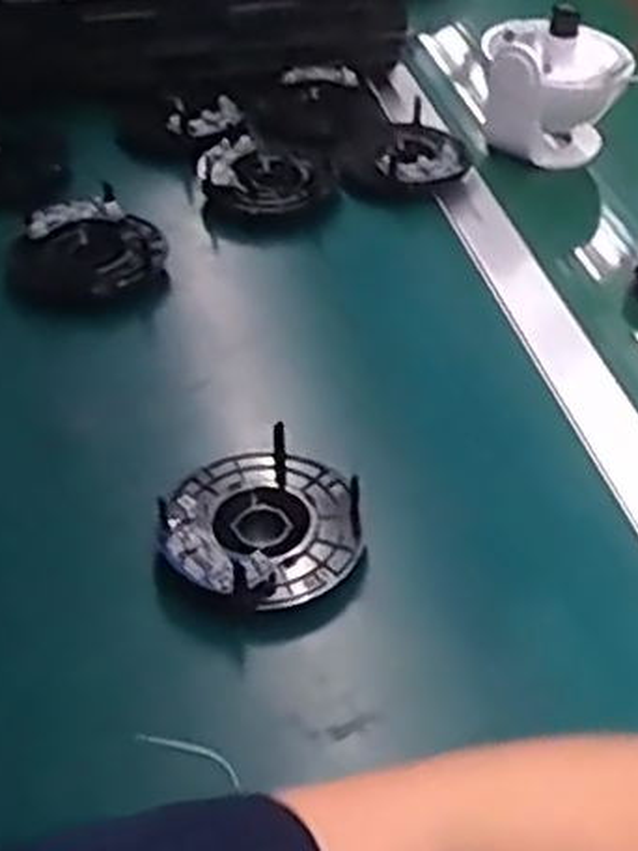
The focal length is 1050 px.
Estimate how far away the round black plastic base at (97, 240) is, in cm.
69.8
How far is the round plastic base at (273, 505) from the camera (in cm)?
53.9
